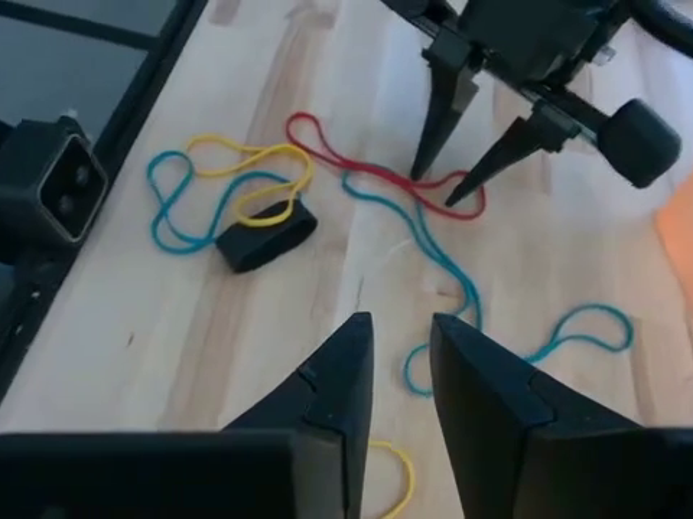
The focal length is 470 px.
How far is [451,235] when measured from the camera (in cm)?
29.4

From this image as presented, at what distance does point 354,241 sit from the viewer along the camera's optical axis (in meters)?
0.282

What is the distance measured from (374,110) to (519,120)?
111 mm

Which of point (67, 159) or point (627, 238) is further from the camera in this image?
point (627, 238)

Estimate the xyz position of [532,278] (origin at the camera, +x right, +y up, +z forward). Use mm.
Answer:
(115, -12, 287)

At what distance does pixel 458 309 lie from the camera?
270 mm

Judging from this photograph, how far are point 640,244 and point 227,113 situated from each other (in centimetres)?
29.3

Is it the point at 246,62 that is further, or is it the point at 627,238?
the point at 246,62

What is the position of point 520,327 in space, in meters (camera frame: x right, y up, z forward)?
(0.102, -0.040, 0.271)

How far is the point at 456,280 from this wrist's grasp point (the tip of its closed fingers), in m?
0.178

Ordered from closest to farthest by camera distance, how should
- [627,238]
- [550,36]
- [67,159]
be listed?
[550,36] < [67,159] < [627,238]

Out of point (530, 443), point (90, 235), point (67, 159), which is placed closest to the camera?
point (530, 443)

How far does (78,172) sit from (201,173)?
6.9 cm

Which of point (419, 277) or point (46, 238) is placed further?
point (419, 277)

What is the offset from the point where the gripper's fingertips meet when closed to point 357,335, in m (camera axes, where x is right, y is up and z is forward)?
(-0.013, 0.004, -0.018)

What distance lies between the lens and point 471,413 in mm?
80

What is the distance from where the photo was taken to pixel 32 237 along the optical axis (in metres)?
0.234

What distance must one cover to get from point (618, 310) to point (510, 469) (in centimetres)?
26.3

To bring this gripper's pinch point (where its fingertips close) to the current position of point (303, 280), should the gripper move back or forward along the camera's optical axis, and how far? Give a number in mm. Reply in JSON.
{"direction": "forward", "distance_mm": 157}

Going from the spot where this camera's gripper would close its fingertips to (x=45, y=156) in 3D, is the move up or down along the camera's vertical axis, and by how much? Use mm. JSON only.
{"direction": "up", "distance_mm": 65}

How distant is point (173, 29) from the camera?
0.339 meters

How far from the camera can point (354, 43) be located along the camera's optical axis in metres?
0.364

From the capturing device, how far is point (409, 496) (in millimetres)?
221

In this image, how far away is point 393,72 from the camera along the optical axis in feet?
1.166

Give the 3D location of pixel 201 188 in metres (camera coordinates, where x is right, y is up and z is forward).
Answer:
(-0.086, 0.042, 0.284)

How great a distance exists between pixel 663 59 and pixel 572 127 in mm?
268

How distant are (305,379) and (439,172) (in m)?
0.265
